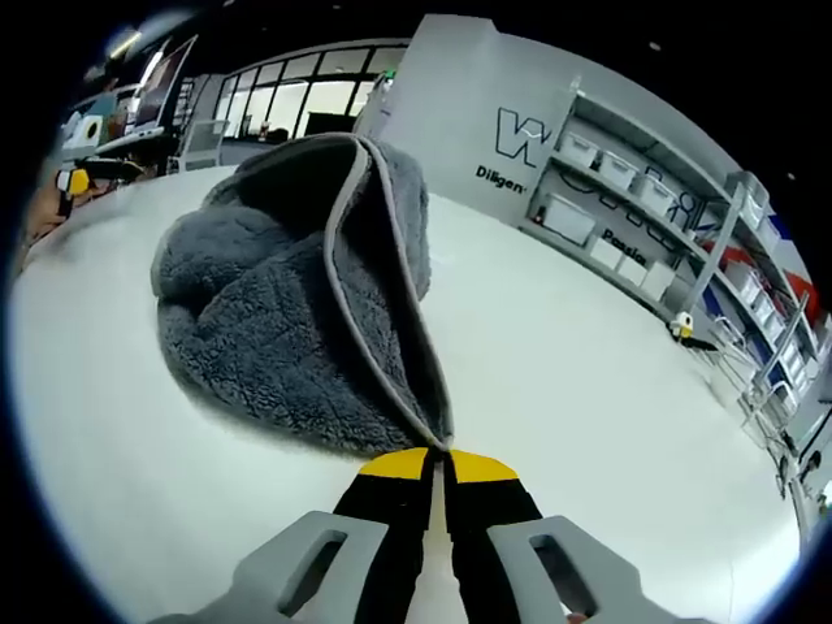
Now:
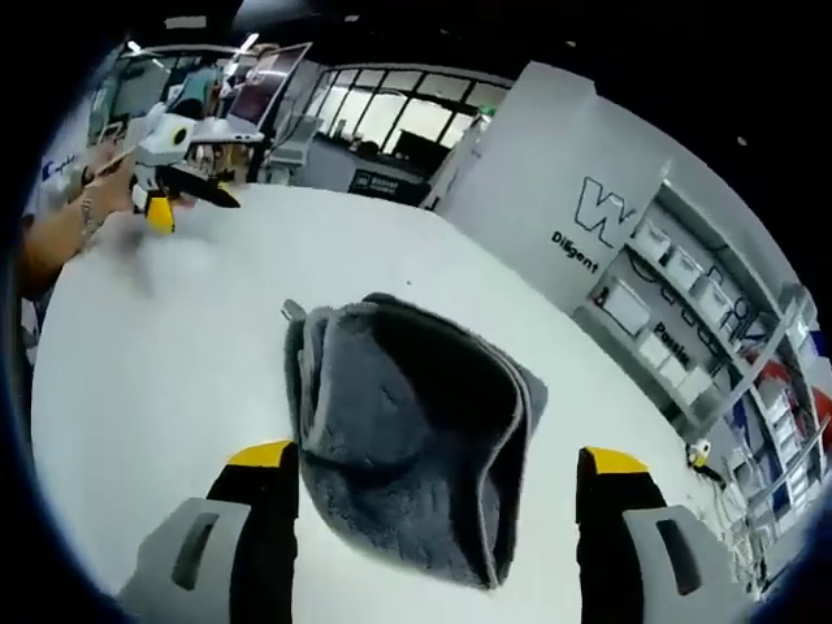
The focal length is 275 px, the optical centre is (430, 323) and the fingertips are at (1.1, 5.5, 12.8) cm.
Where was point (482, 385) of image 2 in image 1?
[333, 171]
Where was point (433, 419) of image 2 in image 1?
[294, 234]
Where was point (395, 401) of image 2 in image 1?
[253, 230]
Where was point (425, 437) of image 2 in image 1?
[281, 247]
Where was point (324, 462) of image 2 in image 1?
[170, 298]
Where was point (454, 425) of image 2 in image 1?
[314, 228]
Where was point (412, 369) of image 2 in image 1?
[276, 207]
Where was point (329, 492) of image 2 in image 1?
[168, 324]
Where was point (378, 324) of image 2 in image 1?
[245, 186]
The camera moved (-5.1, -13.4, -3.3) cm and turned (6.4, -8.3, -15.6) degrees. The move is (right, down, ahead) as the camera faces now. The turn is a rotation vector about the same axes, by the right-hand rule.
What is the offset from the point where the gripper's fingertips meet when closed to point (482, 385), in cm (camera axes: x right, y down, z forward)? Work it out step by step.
In image 1: (333, 171)
Lens distortion: too large to triangulate
Estimated depth ≈ 19.4 cm
Right of the camera ≈ 3.8 cm
Down from the camera ≈ 4.5 cm
From the fingertips = (right, down, depth) - fingertips = (3.8, 4.5, 19.4) - (1.1, 5.5, 12.8) = (2.7, -1.0, 6.6) cm
Between the fingers? no
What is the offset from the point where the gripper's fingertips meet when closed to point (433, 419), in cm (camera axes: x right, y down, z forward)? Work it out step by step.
In image 1: (294, 234)
Lens distortion: too large to triangulate
Estimated depth ≈ 20.7 cm
Right of the camera ≈ 0.2 cm
Down from the camera ≈ 7.5 cm
From the fingertips = (right, down, depth) - fingertips = (0.2, 7.5, 20.7) - (1.1, 5.5, 12.8) = (-0.9, 2.0, 7.9) cm
Between the fingers? no
